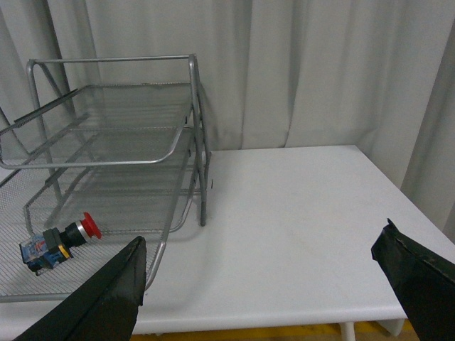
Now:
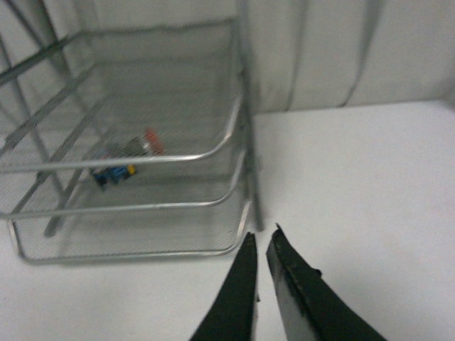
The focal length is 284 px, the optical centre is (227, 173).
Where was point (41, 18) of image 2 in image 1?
[60, 76]
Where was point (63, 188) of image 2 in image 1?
[62, 194]
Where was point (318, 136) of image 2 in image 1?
[259, 166]
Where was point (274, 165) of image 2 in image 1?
[222, 185]
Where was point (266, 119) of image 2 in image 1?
[223, 154]
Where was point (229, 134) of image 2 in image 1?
[172, 149]
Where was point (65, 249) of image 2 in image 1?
hidden
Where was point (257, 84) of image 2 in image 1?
[215, 127]
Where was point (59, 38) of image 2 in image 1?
[71, 90]
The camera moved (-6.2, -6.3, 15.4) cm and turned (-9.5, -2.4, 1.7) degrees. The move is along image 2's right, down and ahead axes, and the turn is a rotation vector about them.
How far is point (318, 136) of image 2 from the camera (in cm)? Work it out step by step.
Same point in image 1: (259, 166)
Lens distortion: small
Corrected for the turn = (259, 166) rotated by (9.5, 2.4, -1.7) degrees = (271, 117)
Parallax in x = 271 - 318 = -47 px
Pixels from centre = 271 - 227 = 44 px
Depth = (focal length * move right - pixels from centre * move ahead) / parallax = (284 * (-6.2) - 44 * 15.4) / (-47) = (-1760.8 - 677.6) / (-47) = -2438.4 / (-47) = 51.9 cm
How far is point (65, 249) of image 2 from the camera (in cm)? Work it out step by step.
Same point in image 1: hidden, so can't triangulate
Estimated depth ≈ 36.2 cm
